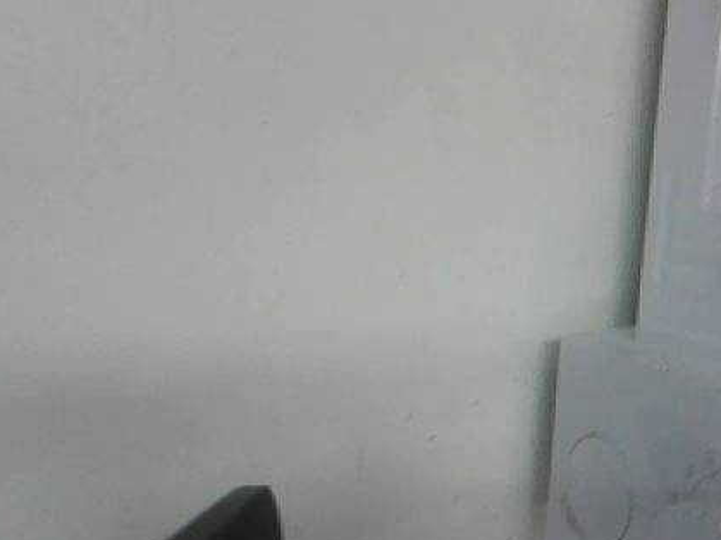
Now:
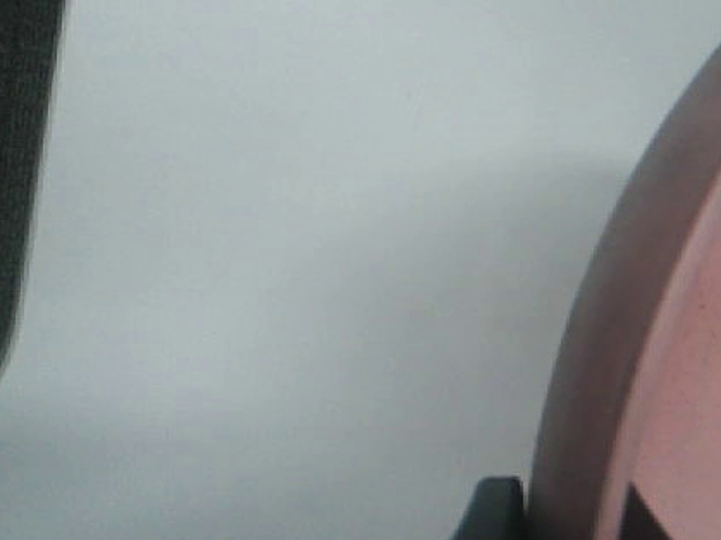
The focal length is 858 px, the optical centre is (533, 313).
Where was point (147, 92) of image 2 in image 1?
out of view
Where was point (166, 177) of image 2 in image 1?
out of view
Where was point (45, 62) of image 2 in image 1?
out of view
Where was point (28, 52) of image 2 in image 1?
out of view
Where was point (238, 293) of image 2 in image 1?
out of view
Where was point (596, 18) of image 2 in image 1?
[36, 141]
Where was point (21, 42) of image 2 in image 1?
out of view
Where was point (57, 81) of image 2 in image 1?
out of view
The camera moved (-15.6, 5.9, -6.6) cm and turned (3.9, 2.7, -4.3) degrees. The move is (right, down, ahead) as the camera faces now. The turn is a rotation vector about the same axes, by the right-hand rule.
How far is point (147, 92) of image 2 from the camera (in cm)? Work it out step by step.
In image 1: out of view, so can't triangulate
Depth by eye ≈ 21.3 cm
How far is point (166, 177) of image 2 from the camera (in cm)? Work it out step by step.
In image 1: out of view, so can't triangulate
Depth by eye ≈ 21.8 cm
